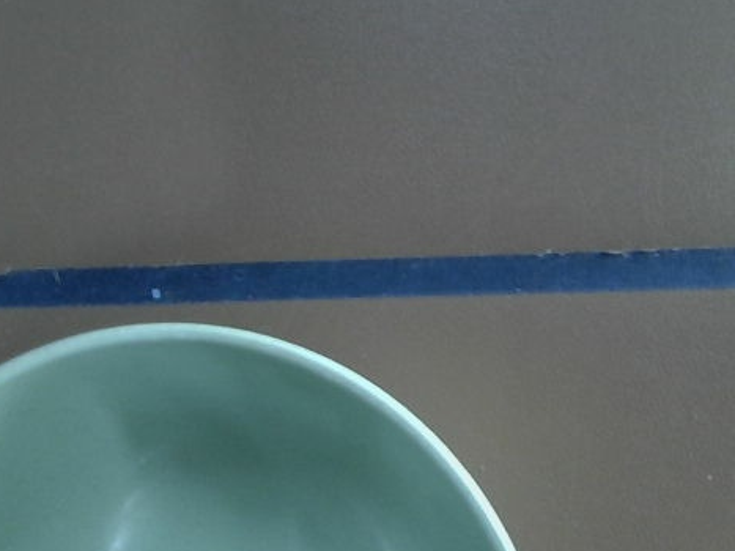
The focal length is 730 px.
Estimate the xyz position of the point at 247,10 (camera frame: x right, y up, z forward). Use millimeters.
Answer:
(-31, 70, 194)

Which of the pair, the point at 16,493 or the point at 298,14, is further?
the point at 298,14

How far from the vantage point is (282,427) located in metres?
0.164

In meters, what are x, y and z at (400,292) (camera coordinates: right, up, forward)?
(0.008, -0.004, 0.184)

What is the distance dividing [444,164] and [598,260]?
4.6 cm

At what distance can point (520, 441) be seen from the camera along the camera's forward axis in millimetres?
177

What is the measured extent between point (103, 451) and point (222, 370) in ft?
0.126

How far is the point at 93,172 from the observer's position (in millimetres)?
195

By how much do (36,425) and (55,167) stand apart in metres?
0.075

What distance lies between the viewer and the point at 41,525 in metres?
0.168

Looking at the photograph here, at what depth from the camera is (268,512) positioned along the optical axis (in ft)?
0.577

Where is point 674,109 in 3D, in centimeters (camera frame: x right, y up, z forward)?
(7.7, 4.2, 17.9)

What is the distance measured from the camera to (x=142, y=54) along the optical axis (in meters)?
0.196

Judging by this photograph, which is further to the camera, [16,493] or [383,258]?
[383,258]

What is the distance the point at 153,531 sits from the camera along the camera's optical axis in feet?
0.583

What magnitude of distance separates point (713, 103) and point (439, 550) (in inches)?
4.99

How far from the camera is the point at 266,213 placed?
0.621ft

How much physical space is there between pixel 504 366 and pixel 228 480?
72 millimetres

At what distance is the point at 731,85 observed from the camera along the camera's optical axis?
0.178 m

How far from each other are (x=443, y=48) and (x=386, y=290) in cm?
6.4
